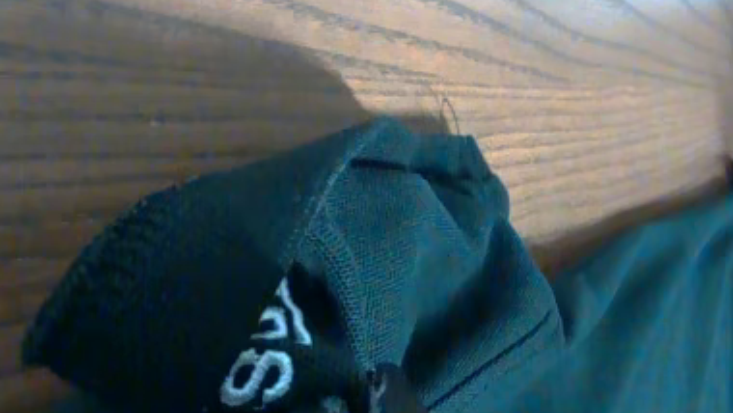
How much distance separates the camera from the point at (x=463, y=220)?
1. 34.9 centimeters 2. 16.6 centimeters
2.
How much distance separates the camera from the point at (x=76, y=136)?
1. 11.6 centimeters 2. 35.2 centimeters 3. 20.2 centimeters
1.
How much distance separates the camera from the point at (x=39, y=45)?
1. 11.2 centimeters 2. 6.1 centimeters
1.
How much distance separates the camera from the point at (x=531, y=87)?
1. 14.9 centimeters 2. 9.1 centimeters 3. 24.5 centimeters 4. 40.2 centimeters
3.
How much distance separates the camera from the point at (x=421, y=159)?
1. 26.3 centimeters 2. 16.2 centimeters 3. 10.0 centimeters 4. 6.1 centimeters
2.
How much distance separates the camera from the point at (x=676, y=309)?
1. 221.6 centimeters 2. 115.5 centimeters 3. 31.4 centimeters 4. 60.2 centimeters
3.
